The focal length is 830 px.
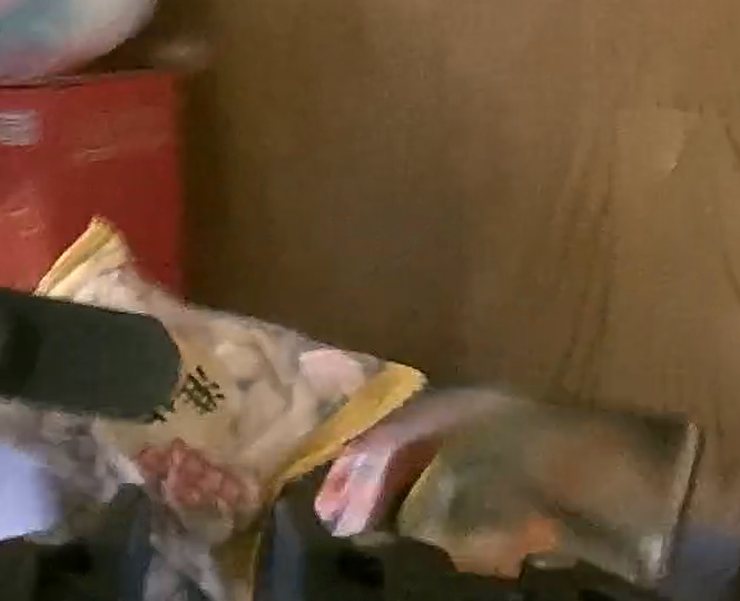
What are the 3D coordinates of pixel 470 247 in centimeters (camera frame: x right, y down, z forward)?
(5.1, -2.7, 42.1)

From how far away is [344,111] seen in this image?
43.2 centimetres

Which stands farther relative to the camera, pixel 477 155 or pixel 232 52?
pixel 232 52

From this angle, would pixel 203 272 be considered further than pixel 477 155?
Yes

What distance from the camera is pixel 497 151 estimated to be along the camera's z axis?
0.396 meters

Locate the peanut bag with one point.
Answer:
[259,395]

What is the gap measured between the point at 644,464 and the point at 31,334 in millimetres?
207

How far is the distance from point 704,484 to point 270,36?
0.326 m

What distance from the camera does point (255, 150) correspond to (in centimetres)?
46.7

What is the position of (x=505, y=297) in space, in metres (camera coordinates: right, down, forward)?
(0.069, -0.002, 0.419)

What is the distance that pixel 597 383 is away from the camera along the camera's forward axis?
40.7 cm

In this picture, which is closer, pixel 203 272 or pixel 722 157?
pixel 722 157

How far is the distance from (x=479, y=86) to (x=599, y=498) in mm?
217

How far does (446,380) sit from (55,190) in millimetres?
229

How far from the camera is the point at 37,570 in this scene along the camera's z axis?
3.33 inches

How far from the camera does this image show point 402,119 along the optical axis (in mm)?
416

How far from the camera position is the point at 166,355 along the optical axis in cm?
14.1

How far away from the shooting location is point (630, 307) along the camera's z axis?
0.386 metres
